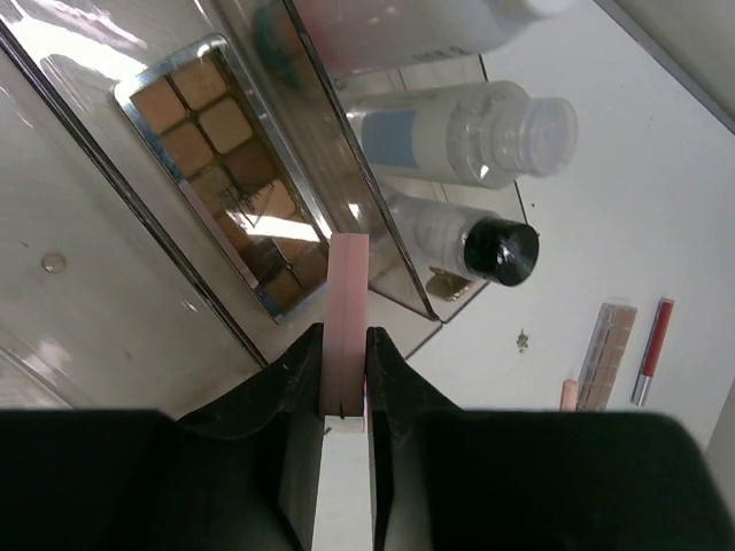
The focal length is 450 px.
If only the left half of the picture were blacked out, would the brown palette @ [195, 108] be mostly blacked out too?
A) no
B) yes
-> B
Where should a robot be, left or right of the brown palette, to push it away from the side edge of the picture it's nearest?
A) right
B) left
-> B
